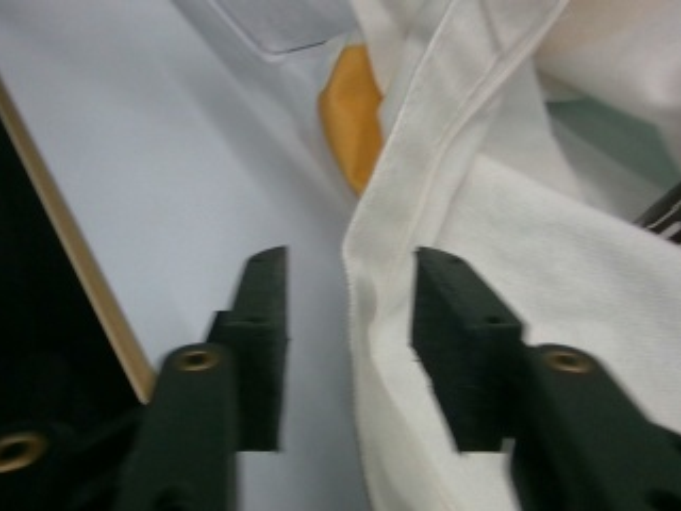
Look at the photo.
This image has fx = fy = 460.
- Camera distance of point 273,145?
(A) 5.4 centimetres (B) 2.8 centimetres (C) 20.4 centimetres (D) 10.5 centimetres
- (C)
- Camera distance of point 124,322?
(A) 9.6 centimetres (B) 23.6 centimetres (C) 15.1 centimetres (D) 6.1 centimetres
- (C)
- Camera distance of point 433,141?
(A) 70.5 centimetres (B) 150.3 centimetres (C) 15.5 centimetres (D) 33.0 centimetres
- (C)
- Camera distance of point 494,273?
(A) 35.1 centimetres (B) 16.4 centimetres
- (B)
